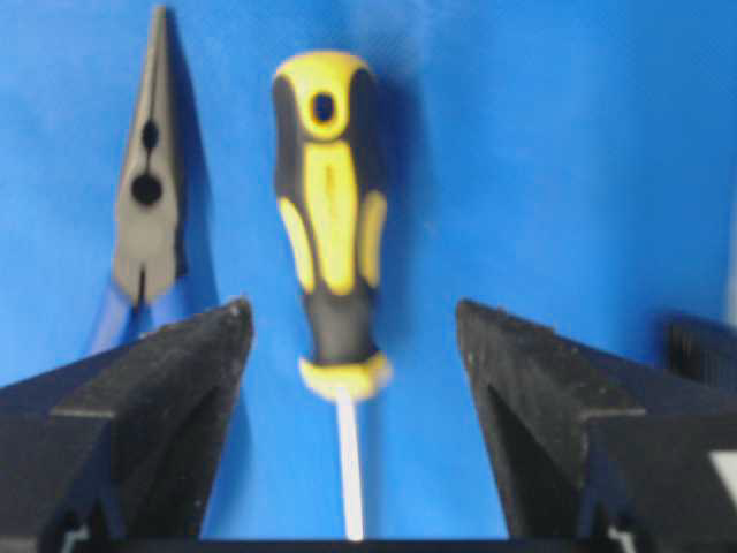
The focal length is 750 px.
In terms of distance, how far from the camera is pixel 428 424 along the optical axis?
0.725 ft

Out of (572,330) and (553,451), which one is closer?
(553,451)

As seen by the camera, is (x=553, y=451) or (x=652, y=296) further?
(x=652, y=296)

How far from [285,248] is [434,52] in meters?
0.066

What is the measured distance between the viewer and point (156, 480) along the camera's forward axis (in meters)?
0.121

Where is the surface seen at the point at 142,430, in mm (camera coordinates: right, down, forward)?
(-29, 19, 98)

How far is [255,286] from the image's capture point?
21.3 centimetres

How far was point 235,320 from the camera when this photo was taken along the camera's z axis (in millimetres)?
141

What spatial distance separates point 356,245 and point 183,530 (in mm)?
88

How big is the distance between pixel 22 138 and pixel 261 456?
113 millimetres

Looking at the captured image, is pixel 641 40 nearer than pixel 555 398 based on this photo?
No

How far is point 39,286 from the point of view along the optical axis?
216 millimetres

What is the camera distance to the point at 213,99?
0.200 m

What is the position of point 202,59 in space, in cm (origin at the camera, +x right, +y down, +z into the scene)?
(-4.2, -6.0, 19.7)

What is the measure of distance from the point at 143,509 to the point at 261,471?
111 mm

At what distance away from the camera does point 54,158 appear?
0.206 meters

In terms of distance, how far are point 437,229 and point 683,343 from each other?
0.071m

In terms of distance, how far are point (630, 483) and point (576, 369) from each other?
0.029m

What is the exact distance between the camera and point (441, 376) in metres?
0.218

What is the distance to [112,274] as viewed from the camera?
0.680 ft

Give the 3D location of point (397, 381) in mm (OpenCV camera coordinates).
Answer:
(10, 28, 218)
